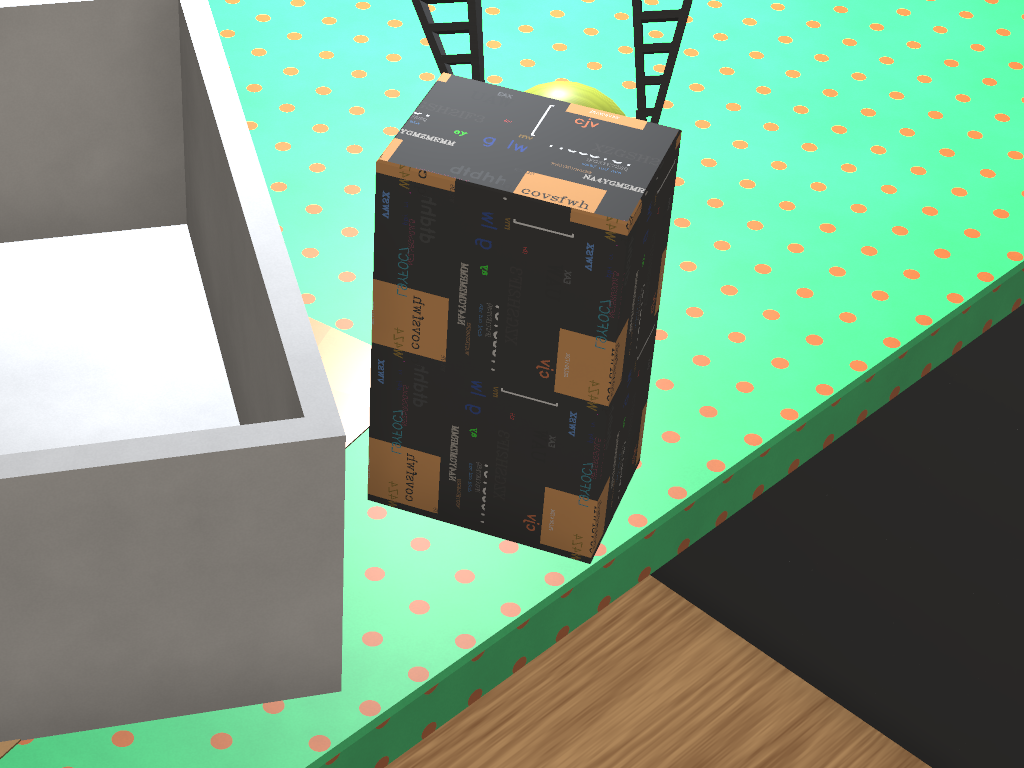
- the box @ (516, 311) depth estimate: 79.4 centimetres
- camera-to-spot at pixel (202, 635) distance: 76.2 centimetres
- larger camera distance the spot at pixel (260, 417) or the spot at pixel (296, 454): the spot at pixel (260, 417)
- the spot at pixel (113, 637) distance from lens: 75.2 centimetres
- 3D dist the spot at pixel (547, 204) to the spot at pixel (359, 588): 17.2 centimetres
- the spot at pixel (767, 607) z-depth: 206.7 centimetres
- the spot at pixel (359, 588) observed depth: 83.9 centimetres
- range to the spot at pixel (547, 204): 76.2 centimetres
